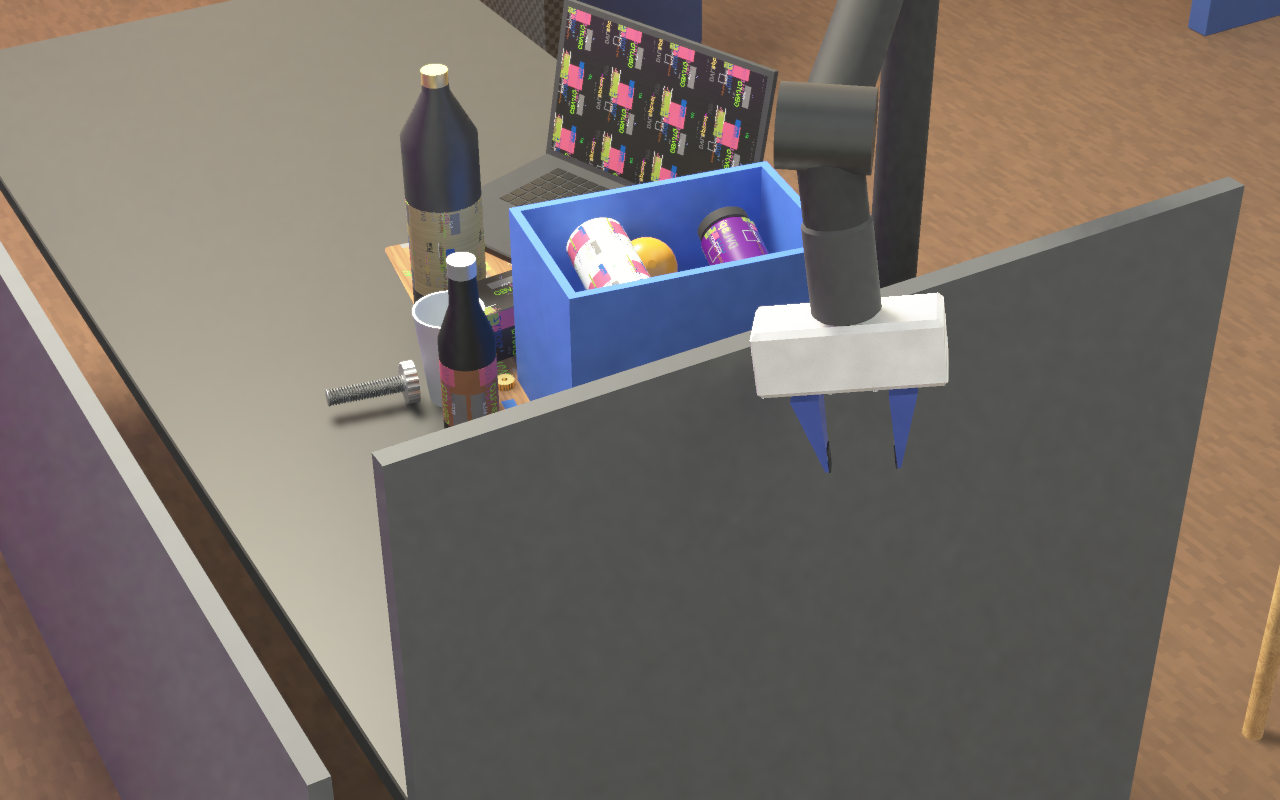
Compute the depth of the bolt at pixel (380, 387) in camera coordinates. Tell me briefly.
About 2.15 m.
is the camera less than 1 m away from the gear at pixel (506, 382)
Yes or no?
No
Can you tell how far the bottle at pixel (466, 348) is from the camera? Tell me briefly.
The bottle at pixel (466, 348) sits about 2.00 m away.
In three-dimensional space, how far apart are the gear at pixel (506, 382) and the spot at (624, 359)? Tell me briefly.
roughly 0.24 m
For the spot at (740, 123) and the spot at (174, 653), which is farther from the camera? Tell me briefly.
The spot at (740, 123).
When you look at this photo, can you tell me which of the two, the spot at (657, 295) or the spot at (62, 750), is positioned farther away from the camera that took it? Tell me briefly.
The spot at (62, 750), I'd say.
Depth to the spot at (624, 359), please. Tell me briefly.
Approximately 1.99 m.
